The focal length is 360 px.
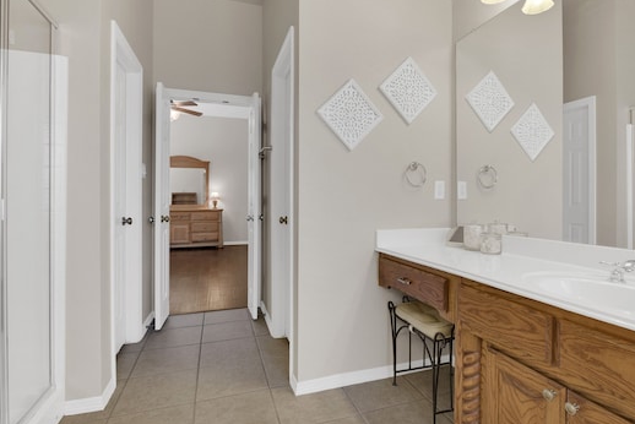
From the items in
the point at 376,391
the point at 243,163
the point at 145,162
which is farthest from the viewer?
the point at 243,163

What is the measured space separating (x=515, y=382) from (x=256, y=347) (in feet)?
6.36

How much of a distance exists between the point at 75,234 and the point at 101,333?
0.54 m

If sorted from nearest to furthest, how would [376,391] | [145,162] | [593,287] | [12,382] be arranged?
[593,287] < [12,382] < [376,391] < [145,162]

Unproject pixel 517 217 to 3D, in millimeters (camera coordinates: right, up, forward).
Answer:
(1067, -28, 1818)

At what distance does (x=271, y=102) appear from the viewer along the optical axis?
2.93 metres

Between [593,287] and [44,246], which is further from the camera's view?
[44,246]

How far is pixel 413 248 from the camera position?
2.03 meters

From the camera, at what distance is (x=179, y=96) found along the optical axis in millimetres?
3244

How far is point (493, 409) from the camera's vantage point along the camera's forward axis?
1280 mm

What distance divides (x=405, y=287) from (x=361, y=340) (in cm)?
52

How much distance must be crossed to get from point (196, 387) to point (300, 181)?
4.42ft

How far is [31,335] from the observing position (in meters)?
1.81

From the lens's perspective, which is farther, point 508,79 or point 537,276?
point 508,79

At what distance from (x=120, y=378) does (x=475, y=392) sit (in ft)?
6.77

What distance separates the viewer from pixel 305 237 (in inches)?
79.0

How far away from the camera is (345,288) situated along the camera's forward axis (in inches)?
82.3

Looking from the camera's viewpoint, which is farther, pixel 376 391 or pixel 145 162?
pixel 145 162

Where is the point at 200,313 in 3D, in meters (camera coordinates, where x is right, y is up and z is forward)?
(-1.10, -0.95, 3.51)

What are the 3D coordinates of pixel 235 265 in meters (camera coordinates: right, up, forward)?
(-1.29, -0.85, 5.89)

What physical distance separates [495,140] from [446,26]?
847 millimetres

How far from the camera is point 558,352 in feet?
3.27

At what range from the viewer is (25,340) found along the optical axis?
69.6 inches
